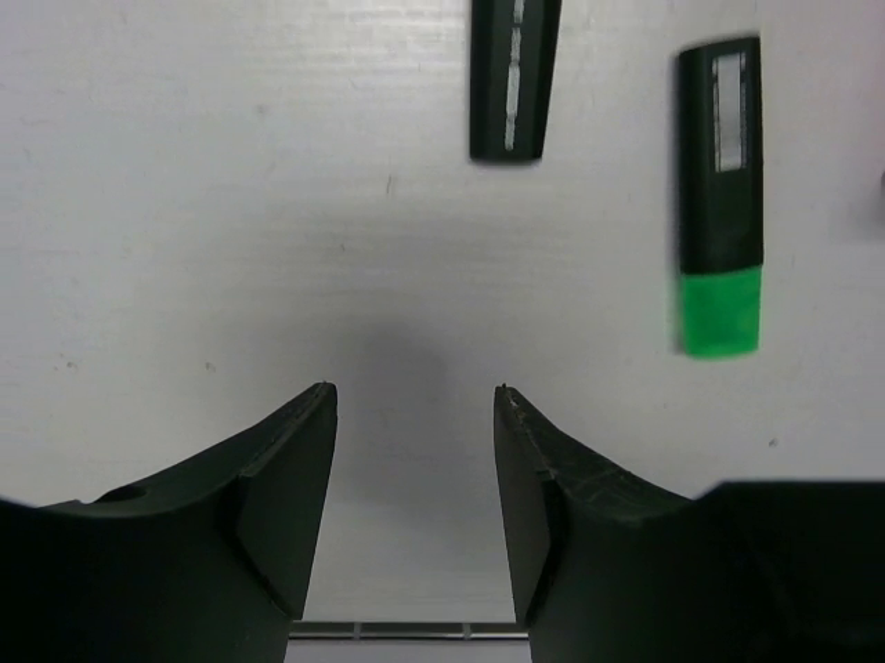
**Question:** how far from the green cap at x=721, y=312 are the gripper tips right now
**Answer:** around 11.5 cm

